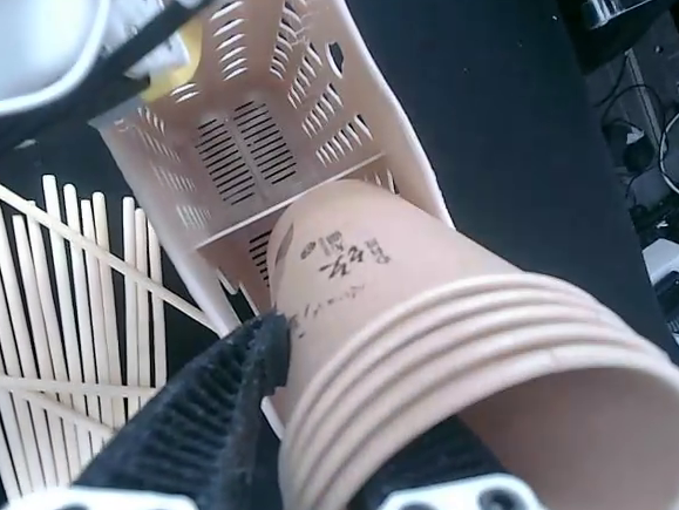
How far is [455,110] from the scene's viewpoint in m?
0.35

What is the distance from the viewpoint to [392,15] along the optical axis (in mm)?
331

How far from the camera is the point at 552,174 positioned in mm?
376

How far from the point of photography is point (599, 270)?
0.39m

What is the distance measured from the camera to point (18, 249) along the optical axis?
10.23 inches

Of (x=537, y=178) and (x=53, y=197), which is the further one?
(x=537, y=178)

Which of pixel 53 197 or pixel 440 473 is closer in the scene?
pixel 440 473

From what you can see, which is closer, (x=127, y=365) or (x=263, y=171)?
(x=127, y=365)

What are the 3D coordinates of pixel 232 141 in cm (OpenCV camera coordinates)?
(-6.3, -6.8, 31.7)

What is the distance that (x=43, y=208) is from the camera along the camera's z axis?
26.2 centimetres

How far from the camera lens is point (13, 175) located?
257 millimetres

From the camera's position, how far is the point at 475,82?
35.3 centimetres

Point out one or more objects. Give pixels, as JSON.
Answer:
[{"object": "cups", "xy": [461, 335]}]

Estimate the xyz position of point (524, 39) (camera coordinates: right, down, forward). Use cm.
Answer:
(12.6, -14.7, 36.6)

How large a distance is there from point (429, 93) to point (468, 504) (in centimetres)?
30.1

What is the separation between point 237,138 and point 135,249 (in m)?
0.09

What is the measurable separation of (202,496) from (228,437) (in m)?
0.01

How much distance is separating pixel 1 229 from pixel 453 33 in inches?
11.20
